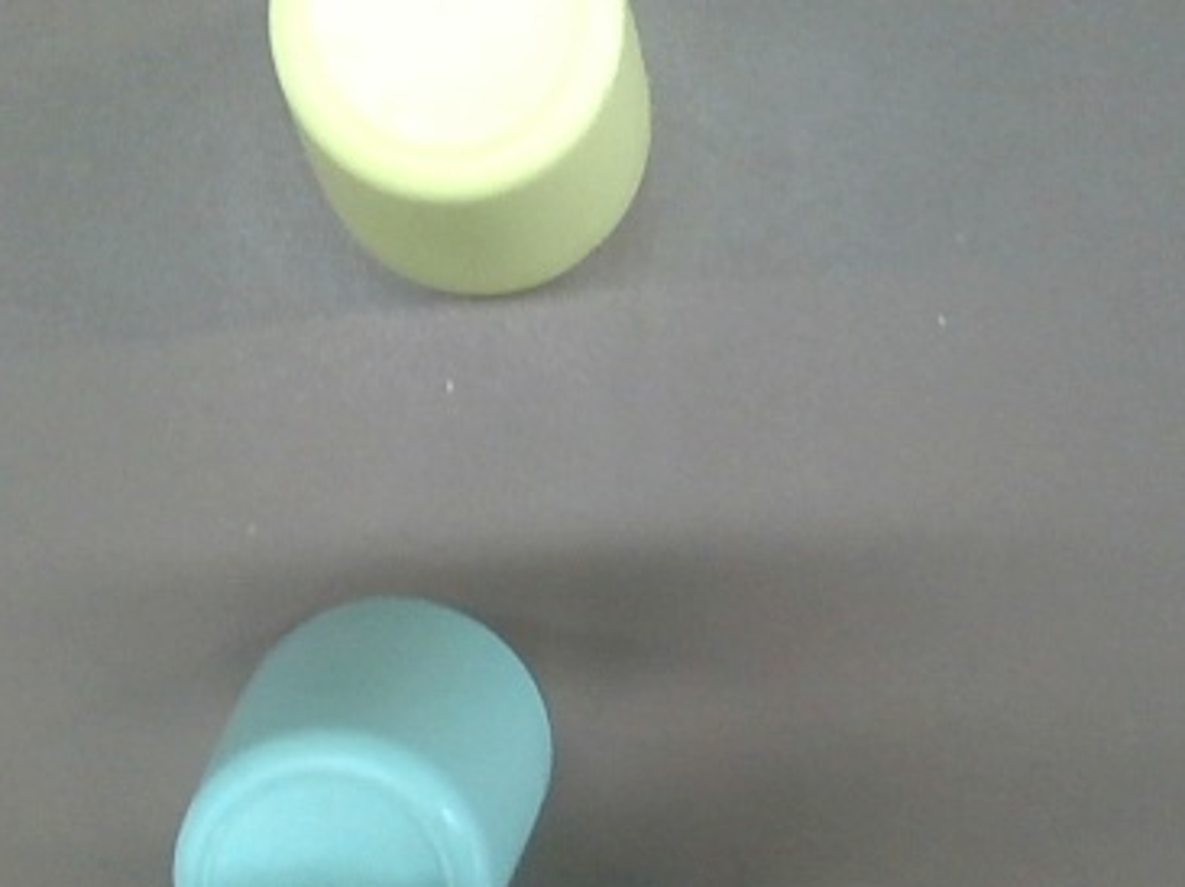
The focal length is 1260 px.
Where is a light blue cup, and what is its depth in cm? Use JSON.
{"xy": [354, 836], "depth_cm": 21.3}
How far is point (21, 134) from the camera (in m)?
0.281
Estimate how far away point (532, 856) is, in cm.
30.4
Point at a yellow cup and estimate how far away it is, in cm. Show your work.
Pixel: (454, 37)
Opposite edges: (296, 125), (626, 1)
Apparent span = sqrt((626 - 296)^2 + (125 - 1)^2) = 353 px
Actual span: about 5.7 cm
Distance from the camera = focal length * actual span / apparent span = 1260 * 5.7 / 353 = 20.3 cm
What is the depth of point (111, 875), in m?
0.306
